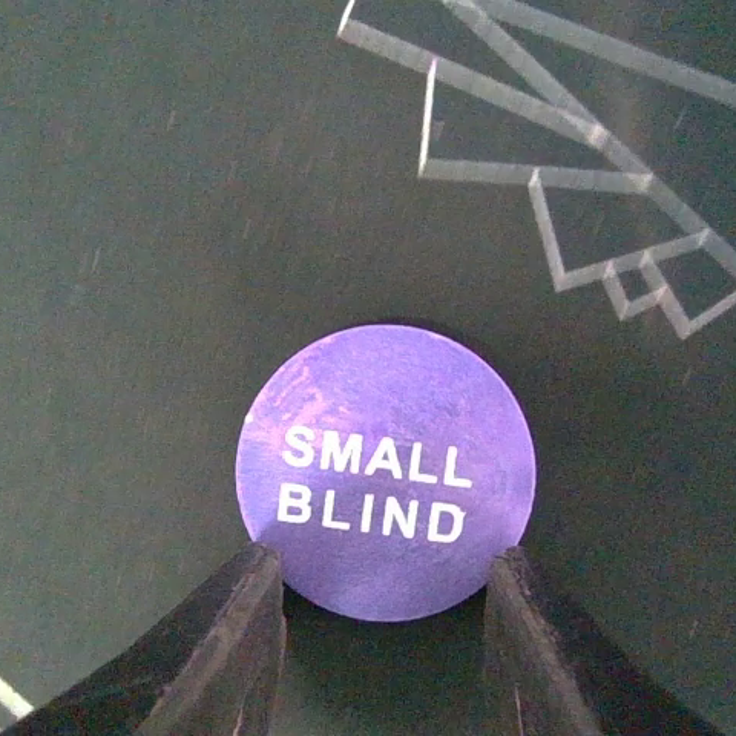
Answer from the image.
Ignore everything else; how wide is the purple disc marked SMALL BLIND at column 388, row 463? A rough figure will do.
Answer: 5cm
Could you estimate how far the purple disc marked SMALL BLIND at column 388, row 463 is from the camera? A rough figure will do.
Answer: The camera is 9cm from the purple disc marked SMALL BLIND at column 388, row 463.
